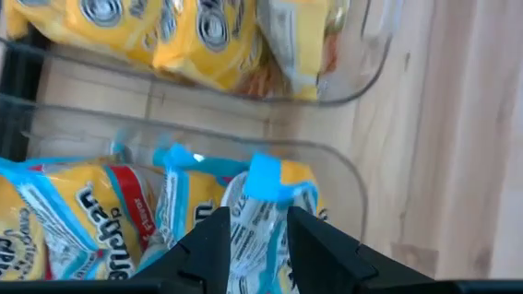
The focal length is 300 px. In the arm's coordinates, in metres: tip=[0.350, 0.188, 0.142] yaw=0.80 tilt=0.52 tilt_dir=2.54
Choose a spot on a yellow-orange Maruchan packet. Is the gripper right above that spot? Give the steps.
Yellow-orange Maruchan packet: at (210, 40)
Going straight down, the gripper lands at: (258, 220)
Gap right in the image ≈ -0.023 m
Gap up in the image ≈ 0.096 m
Image right, in the arm's axes = (cos(yaw), sin(yaw)) = (cos(0.80), sin(0.80)) = (0.697, 0.717)
Image up, in the arm's axes = (-sin(yaw), cos(yaw)) = (-0.717, 0.697)
Move = gap right × image right + gap up × image up = -0.023 × (0.697, 0.717) + 0.096 × (-0.717, 0.697) = (-0.085, 0.050) m
Target = tip + move = (0.350, 0.188) + (-0.085, 0.050) = (0.265, 0.238) m
Length of the move = √((-0.085)² + 0.050²) = 0.099 m
Lined up (within 0.02 m)? 0.099 ≥ 0.02, so no
